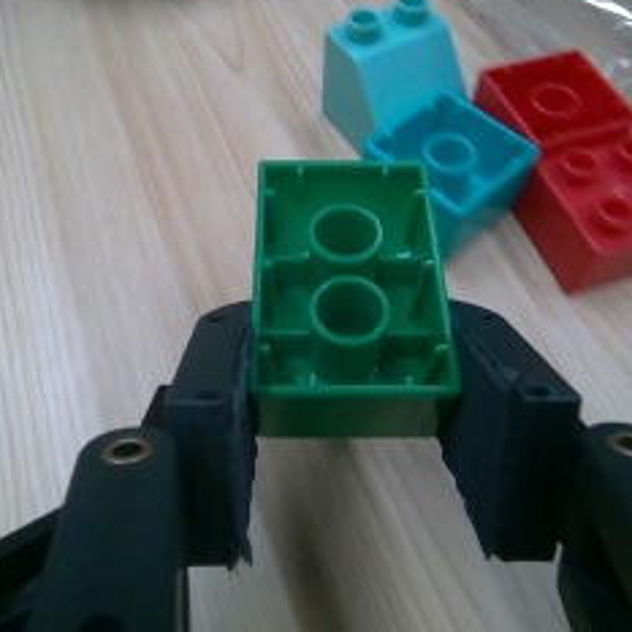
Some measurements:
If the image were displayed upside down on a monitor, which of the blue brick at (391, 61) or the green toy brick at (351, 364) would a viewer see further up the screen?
the green toy brick

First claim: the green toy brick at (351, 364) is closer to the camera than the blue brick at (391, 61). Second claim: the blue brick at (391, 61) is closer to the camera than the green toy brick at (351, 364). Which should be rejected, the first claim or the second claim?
the second claim

